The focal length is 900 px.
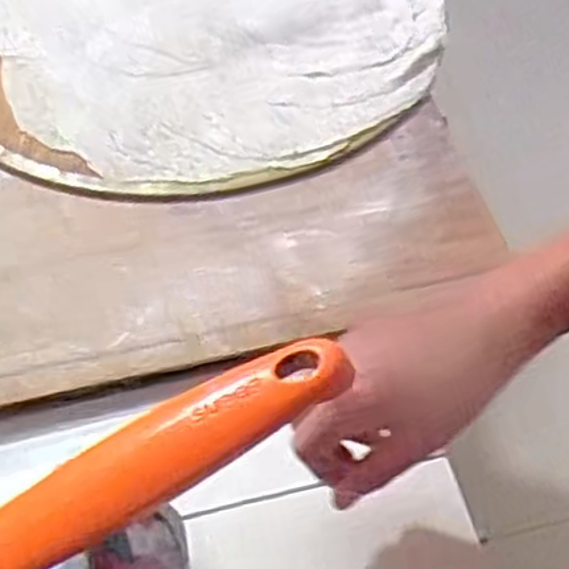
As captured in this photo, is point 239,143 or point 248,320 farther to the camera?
point 239,143

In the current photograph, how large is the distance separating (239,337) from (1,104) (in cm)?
30.7

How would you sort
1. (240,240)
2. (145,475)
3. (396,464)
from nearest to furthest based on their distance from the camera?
(145,475)
(396,464)
(240,240)

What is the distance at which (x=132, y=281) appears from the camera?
649mm

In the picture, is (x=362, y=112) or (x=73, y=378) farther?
(x=362, y=112)

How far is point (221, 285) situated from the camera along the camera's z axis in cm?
63.6

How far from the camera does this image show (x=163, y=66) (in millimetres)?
759

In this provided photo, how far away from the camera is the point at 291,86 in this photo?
0.745 metres

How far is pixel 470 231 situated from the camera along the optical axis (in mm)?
656

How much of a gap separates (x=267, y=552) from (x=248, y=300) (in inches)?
6.83

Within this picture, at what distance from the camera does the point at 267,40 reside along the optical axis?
76.8cm

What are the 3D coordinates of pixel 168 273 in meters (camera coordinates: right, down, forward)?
(-0.083, -0.008, 0.650)

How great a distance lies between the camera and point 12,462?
0.588 m

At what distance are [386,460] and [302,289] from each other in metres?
0.190

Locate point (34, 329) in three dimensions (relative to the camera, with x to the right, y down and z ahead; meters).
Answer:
(-0.170, 0.031, 0.625)

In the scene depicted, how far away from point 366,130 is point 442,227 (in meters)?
0.111

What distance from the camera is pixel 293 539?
53.6cm

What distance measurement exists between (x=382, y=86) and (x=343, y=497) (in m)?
0.381

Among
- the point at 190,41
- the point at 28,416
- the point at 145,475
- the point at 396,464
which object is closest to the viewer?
the point at 145,475

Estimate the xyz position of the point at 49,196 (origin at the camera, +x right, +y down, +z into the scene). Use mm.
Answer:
(-179, -67, 697)

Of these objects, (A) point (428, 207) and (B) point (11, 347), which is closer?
(B) point (11, 347)

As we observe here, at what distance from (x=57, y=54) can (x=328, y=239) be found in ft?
1.042

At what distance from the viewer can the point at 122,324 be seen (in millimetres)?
623
